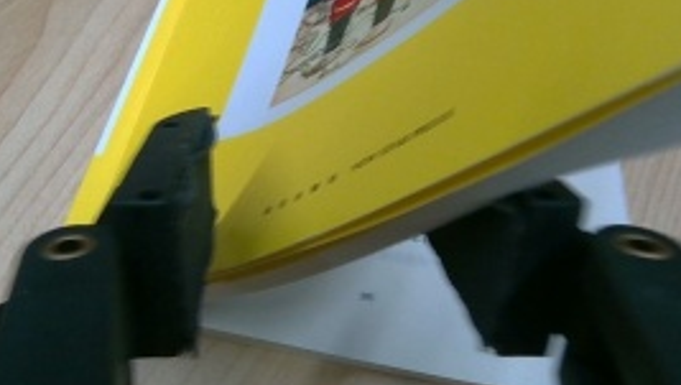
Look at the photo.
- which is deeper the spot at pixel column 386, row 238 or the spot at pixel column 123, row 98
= spot at pixel column 123, row 98
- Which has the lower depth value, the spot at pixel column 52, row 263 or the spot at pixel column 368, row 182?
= spot at pixel column 52, row 263
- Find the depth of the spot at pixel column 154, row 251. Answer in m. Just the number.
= 0.077
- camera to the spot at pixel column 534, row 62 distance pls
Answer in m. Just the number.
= 0.075
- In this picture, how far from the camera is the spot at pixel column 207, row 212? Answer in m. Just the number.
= 0.093
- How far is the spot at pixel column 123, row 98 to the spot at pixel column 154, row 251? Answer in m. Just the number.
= 0.112
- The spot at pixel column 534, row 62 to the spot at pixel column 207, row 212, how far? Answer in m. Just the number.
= 0.055
